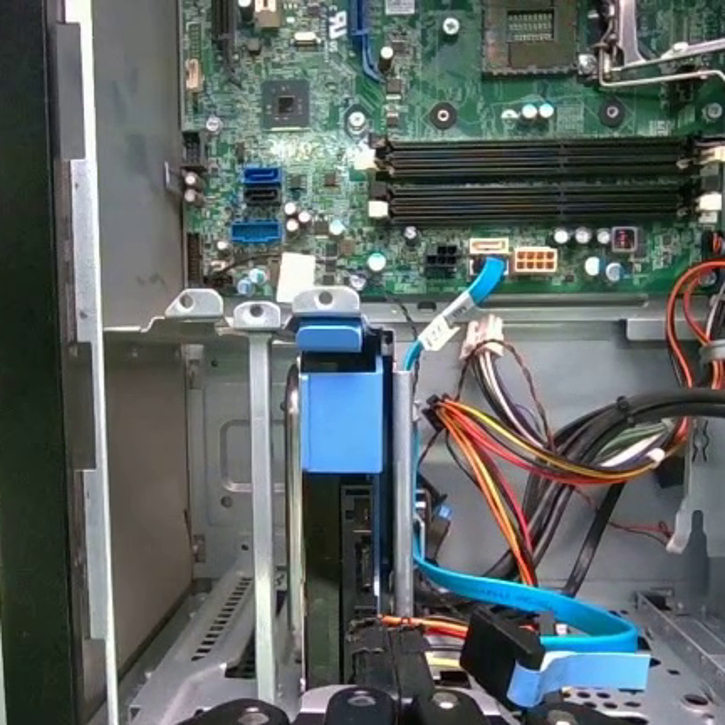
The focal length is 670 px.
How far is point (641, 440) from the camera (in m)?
0.28
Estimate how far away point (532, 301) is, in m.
0.31
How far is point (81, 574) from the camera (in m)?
0.17
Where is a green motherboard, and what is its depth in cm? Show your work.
Location: (396, 141)
Opposite edges: (185, 148), (697, 148)
Span in the image = 697 - 185 = 512 px
Physical span ~ 22.3 cm
Depth = focal length * physical span / span in the image = 670 * 22.3 / 512 = 29.2 cm
